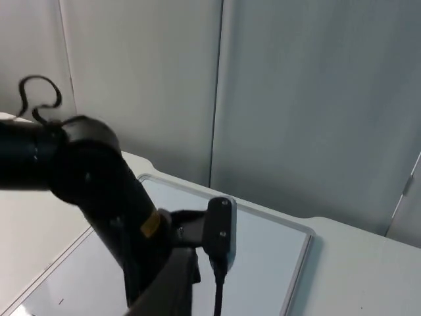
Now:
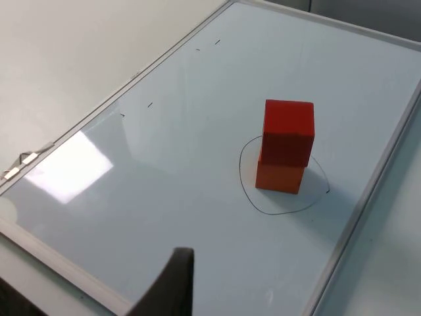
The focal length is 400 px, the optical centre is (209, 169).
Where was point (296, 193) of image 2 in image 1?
out of view
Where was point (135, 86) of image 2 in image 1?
[48, 276]
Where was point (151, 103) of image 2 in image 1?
[63, 296]
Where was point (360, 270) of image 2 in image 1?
out of view
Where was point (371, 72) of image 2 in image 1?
[259, 252]
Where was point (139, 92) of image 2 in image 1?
[51, 283]
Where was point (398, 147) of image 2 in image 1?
out of view
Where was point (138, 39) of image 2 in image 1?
[53, 220]
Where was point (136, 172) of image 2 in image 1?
out of view
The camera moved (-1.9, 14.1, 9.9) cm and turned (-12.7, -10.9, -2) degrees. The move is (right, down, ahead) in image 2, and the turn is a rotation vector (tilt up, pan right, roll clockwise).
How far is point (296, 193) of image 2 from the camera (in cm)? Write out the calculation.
Same point in image 1: out of view, so can't triangulate
Depth by eye ≈ 46.3 cm
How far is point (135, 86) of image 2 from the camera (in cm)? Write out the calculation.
Same point in image 1: (48, 276)
Lens distortion: small
Corrected for the turn = (48, 276) rotated by (12.7, 10.9, 2) degrees = (133, 178)
Parallax in y = 178 - 86 = 92 px
Pixels from centre = 178 - 169 = 9 px
Depth = (focal length · move down - pixels from centre · move ahead) / parallax = (400 · 14.1 - 9 · 9.9) / 92 = (5640 - 89.1) / 92 = 5550.9 / 92 = 60.3 cm
